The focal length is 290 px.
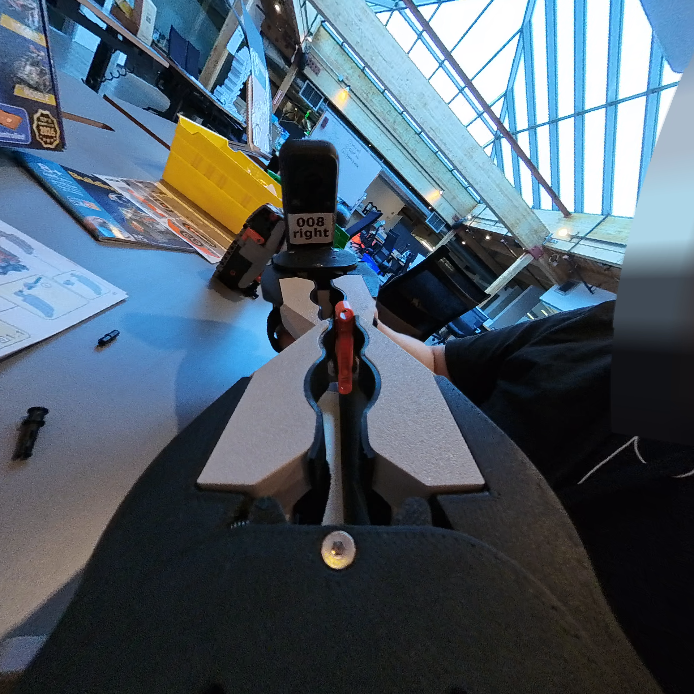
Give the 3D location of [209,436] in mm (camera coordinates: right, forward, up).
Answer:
(-36, 75, -23)

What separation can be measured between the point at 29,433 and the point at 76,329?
0.277ft

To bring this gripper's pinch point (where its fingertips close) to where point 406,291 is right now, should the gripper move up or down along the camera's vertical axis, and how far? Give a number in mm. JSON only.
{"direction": "up", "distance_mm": 251}

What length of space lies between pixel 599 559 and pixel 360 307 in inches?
10.73

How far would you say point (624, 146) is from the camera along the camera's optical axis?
4.681 m

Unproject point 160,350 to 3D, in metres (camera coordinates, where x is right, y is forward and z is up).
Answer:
(-0.146, 0.228, -0.003)

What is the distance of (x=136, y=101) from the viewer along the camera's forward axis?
11.572ft

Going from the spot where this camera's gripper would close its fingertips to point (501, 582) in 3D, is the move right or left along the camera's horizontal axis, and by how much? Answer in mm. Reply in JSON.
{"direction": "right", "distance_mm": 25}

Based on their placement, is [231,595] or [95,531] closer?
[231,595]

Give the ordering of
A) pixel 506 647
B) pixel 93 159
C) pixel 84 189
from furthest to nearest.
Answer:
1. pixel 93 159
2. pixel 84 189
3. pixel 506 647

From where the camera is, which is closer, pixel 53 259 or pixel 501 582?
pixel 501 582

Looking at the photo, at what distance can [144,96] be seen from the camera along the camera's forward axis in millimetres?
3596

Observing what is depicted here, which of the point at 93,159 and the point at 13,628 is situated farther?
the point at 93,159

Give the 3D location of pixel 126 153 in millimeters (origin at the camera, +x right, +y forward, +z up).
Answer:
(-360, 476, 316)

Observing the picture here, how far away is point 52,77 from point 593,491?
2.034 feet

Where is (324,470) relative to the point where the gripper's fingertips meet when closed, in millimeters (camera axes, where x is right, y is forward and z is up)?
(-19, 97, -121)

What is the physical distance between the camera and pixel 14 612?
10.1 centimetres

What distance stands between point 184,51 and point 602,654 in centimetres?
559.7

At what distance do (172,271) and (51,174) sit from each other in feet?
0.453

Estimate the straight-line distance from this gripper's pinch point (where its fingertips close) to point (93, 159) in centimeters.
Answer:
46.6

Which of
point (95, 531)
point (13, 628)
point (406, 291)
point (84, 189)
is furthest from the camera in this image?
point (406, 291)

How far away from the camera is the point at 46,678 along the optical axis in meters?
0.041

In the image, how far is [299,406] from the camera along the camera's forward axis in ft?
0.277

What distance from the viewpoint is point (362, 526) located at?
0.053m

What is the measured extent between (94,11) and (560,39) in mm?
6420

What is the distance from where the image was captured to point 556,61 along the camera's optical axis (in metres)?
4.850

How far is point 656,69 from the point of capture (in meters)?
3.796
